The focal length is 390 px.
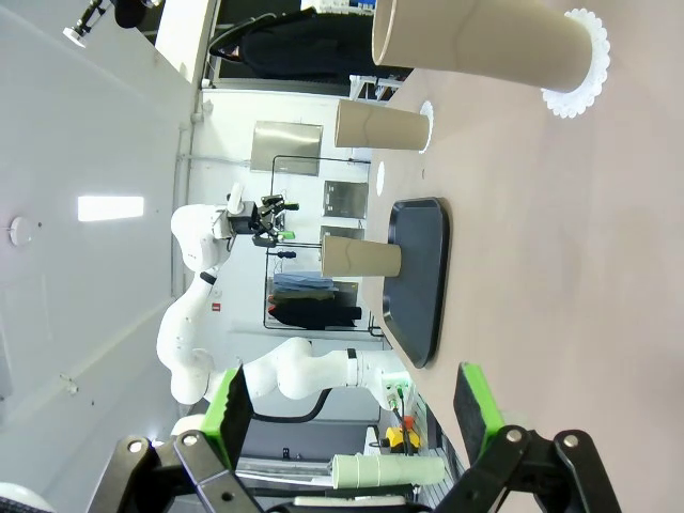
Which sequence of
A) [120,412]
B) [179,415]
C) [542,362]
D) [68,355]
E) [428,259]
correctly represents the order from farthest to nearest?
[179,415] → [120,412] → [68,355] → [428,259] → [542,362]

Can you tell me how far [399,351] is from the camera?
746 millimetres

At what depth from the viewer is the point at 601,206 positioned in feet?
0.748

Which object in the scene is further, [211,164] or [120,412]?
[211,164]

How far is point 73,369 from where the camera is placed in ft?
6.773

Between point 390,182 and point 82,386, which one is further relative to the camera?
point 82,386

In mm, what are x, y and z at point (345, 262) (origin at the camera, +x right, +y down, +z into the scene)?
(-5, -9, 751)

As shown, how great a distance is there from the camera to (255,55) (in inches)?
83.24

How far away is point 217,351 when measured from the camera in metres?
4.387

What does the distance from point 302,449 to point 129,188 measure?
12.931 ft

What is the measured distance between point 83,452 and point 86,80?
2.506 metres

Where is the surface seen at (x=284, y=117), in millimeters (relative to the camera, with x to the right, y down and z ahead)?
(-722, -1713, 4170)

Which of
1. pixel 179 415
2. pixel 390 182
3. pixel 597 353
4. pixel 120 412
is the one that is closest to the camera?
pixel 597 353

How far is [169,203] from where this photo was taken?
372.4 cm

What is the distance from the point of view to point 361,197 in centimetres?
436.1

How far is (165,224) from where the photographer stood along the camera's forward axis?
3.657 metres

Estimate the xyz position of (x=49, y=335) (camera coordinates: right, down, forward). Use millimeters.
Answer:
(-1780, 405, 1808)

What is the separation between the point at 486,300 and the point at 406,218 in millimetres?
367

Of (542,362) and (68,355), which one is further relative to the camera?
(68,355)

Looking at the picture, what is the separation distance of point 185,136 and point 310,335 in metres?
2.673

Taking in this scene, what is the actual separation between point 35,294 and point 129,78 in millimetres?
1784

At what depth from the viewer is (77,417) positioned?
2046 mm

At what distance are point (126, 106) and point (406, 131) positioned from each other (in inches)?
110.28
